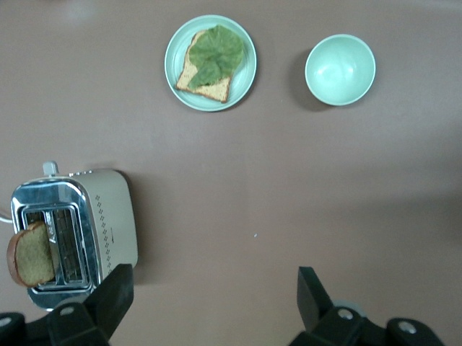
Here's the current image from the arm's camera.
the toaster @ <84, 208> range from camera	49 cm
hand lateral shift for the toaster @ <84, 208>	left: 25 cm
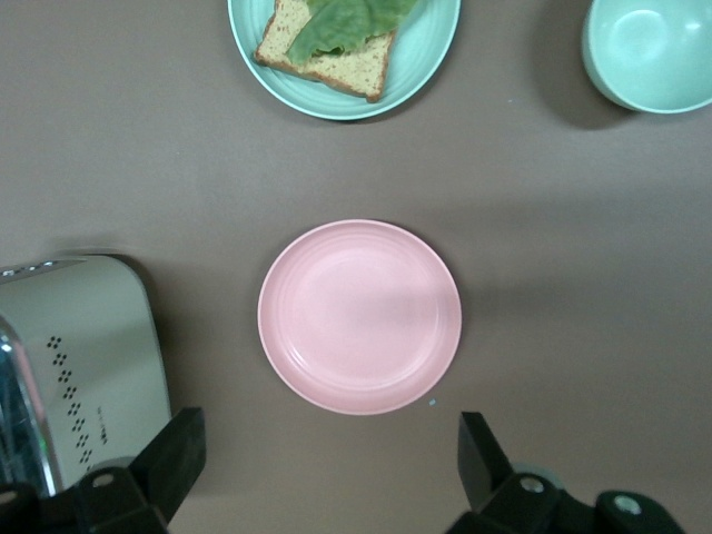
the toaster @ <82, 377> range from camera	33 cm
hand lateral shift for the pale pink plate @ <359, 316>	right: 1 cm
